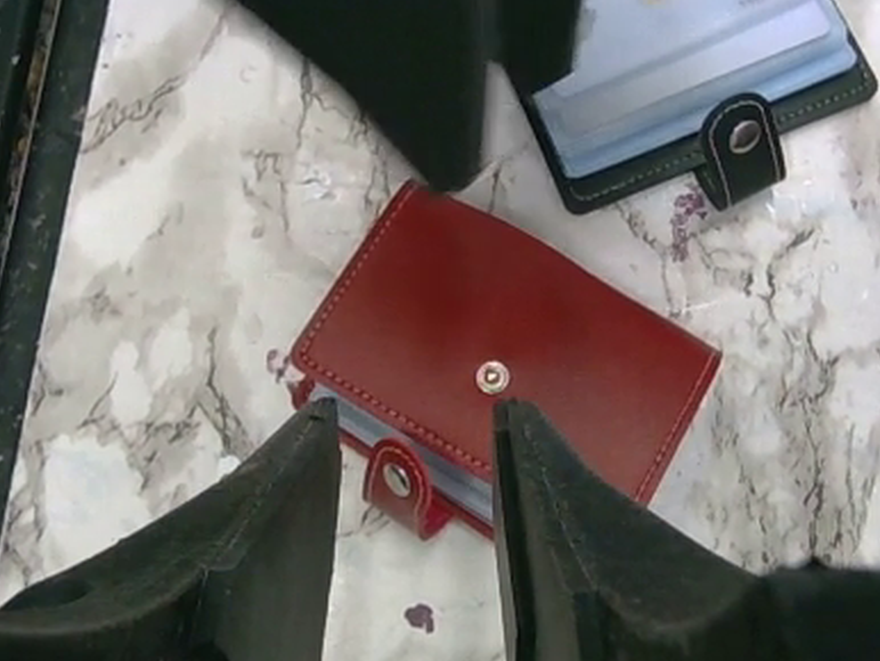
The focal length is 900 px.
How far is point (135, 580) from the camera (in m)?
0.079
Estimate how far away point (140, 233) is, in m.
0.302
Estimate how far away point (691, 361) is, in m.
0.241
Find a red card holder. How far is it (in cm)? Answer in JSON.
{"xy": [454, 313], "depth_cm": 25.0}
